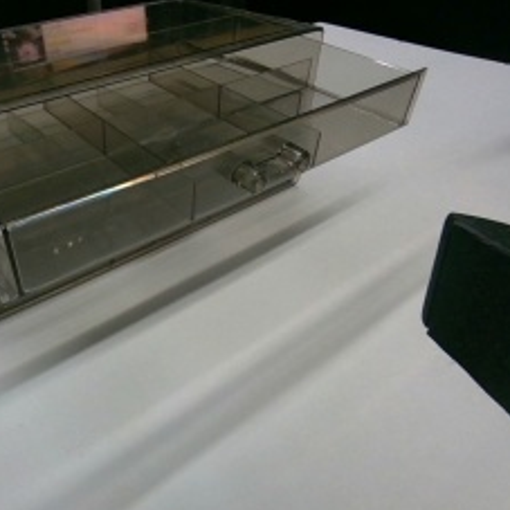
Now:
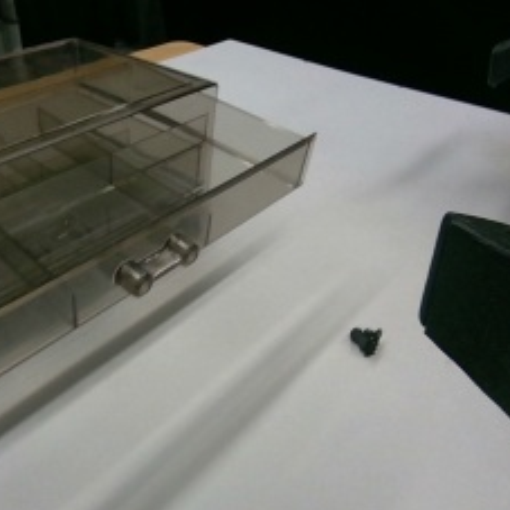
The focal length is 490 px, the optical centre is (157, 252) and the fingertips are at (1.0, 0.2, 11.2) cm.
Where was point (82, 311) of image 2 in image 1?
[200, 205]
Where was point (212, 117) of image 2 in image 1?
[316, 62]
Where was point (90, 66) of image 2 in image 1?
[193, 21]
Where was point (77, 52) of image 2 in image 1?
[181, 9]
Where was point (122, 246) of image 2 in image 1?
[240, 143]
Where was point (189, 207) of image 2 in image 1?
[303, 119]
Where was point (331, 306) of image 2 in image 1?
[430, 253]
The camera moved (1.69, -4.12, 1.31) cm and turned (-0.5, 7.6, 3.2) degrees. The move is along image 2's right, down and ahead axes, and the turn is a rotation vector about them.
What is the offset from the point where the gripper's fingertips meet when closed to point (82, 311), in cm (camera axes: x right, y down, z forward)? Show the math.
Match in image 1: (200, 205)
Lens distortion: small
With the camera's turn undone = (200, 205) rotated by (0.5, -7.6, -3.2) degrees = (132, 200)
Disparity in y = 200 − 311 = -111 px
Pixels from centre = 200 − 252 = -52 px
Depth = (focal length × move down − pixels from centre × move ahead) ÷ disparity = (490 × (-4.12) − (-52) × 1.31) ÷ (-111) = (-2018.8 − (-68.12)) ÷ (-111) = -1950.68 ÷ (-111) = 17.6 cm
Right of the camera = (x − centre x) × depth ÷ focal length = (82 − 157) × 17.6 ÷ 490 = -2.7 cm
Down from the camera = (y − centre y) × depth ÷ focal length = (311 − 252) × 17.6 ÷ 490 = 2.1 cm
From the fingertips = (right, down, depth) − fingertips = (-2.7, 2.1, 17.6) − (1.0, 0.2, 11.2) = (-3.7, 1.9, 6.4) cm
Is that point where the fingertips would close? no
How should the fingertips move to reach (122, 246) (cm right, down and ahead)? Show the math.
Match in image 1: (240, 143)
Lens distortion: small
With the camera's turn undone = (240, 143) rotated by (0.5, -7.6, -3.2) degrees = (168, 137)
Disparity in y = 137 − 246 = -109 px
Pixels from centre = 137 − 252 = -115 px
Depth = (focal length × move down − pixels from centre × move ahead) ÷ disparity = (490 × (-4.12) − (-115) × 1.31) ÷ (-109) = (-2018.8 − (-150.65)) ÷ (-109) = -1868.15 ÷ (-109) = 17.1 cm
Right of the camera = (x − centre x) × depth ÷ focal length = (122 − 157) × 17.1 ÷ 490 = -1.2 cm
Down from the camera = (y − centre y) × depth ÷ focal length = (246 − 252) × 17.1 ÷ 490 = -0.2 cm
From the fingertips = (right, down, depth) − fingertips = (-1.2, -0.2, 17.1) − (1.0, 0.2, 11.2) = (-2.2, -0.4, 5.9) cm
Is that point where the fingertips would close? no
